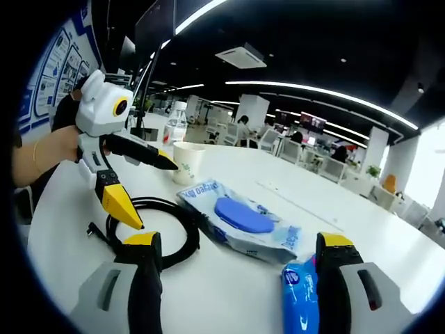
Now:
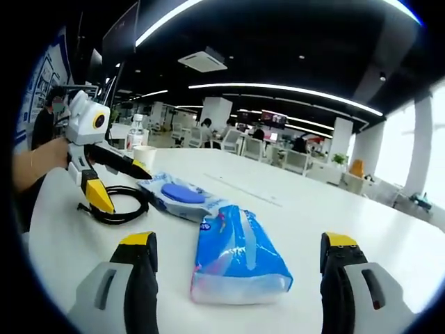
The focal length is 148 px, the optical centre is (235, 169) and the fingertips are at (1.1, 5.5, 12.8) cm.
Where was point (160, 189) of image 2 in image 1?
[213, 208]
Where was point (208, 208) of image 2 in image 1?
[291, 246]
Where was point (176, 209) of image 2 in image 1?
[244, 244]
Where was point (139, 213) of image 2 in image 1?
[189, 252]
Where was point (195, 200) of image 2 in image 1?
[264, 228]
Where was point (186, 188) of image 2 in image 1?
[246, 207]
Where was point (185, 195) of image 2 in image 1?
[251, 220]
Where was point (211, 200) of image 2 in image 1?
[281, 227]
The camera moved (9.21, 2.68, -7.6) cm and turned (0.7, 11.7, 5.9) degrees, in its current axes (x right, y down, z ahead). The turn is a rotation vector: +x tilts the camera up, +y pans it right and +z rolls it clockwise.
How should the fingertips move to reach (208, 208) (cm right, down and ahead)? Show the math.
Same point in image 1: (291, 246)
Lens distortion: too large to triangulate
Depth: about 24.7 cm
Right of the camera: about -4.6 cm
Down from the camera: about 6.7 cm
From the fingertips = (right, down, depth) - fingertips = (-4.6, 6.7, 24.7) - (1.1, 5.5, 12.8) = (-5.7, 1.2, 11.9) cm
Between the fingers? no
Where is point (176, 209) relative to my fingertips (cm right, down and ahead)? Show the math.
Same point in image 1: (244, 244)
Lens distortion: too large to triangulate
Depth: about 24.7 cm
Right of the camera: about -10.7 cm
Down from the camera: about 7.2 cm
From the fingertips = (right, down, depth) - fingertips = (-10.7, 7.2, 24.7) - (1.1, 5.5, 12.8) = (-11.8, 1.7, 11.9) cm
Between the fingers? no
